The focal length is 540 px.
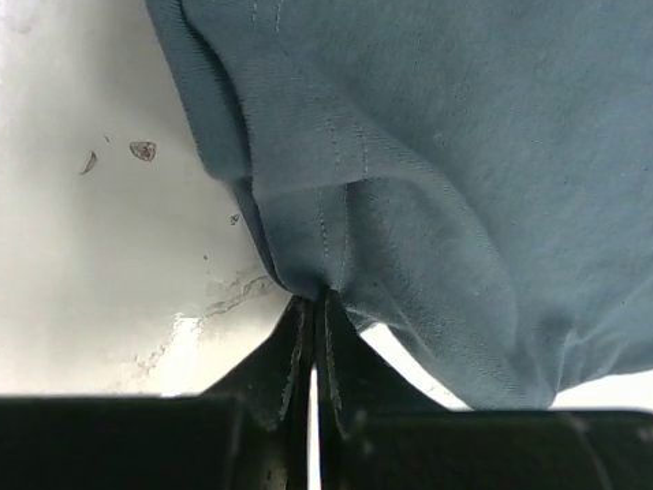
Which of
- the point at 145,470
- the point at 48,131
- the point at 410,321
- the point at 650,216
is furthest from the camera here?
the point at 650,216

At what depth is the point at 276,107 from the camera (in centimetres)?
11.3

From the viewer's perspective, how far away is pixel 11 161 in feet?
0.34

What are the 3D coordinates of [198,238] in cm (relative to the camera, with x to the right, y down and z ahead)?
(-3.1, -0.2, 13.0)

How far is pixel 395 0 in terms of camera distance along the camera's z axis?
116mm

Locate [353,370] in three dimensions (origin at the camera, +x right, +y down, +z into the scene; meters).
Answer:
(0.004, 0.021, 0.091)

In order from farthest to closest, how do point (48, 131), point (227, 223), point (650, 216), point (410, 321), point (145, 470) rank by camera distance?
point (650, 216), point (410, 321), point (227, 223), point (48, 131), point (145, 470)

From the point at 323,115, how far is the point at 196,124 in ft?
0.09

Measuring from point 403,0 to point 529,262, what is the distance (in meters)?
0.10

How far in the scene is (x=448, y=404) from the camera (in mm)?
205

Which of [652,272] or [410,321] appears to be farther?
[652,272]

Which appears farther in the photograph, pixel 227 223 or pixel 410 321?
pixel 410 321

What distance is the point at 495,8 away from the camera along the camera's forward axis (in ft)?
0.41

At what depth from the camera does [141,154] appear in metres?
0.11

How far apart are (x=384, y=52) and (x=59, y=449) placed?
0.361 ft

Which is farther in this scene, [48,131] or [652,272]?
[652,272]

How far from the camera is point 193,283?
13.6 centimetres

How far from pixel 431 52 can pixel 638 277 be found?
0.13 metres

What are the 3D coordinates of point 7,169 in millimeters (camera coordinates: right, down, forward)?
(-64, -15, 106)

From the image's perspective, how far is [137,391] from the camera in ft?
0.49

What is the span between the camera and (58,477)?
0.03 m

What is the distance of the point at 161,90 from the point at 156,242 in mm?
36

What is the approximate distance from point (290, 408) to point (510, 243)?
0.380 feet
